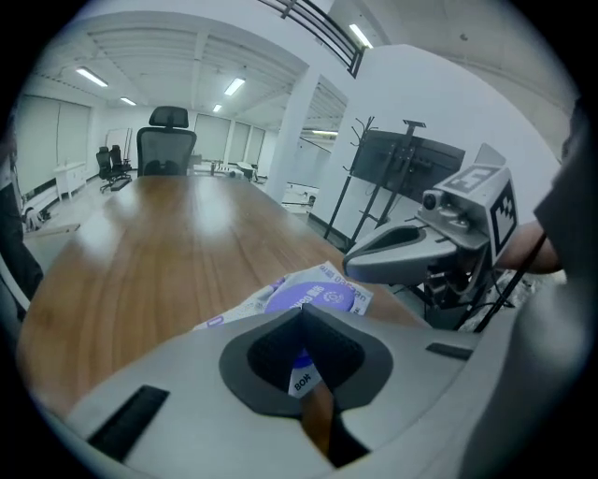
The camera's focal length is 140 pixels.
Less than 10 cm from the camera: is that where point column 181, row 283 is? No
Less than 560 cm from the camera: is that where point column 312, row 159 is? Yes
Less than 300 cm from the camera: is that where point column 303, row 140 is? Yes
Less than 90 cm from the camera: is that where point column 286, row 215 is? Yes
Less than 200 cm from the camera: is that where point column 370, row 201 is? Yes
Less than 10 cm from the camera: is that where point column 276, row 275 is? No
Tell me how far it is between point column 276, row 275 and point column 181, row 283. Estimated: 13.7 cm.
